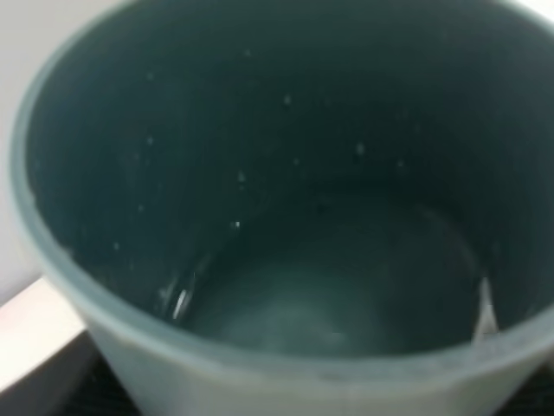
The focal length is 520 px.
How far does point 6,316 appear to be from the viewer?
0.45 metres

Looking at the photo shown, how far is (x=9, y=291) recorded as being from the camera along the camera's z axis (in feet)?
1.59

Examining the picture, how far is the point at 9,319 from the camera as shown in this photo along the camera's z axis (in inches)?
17.67

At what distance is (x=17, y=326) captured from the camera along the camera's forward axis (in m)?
0.44
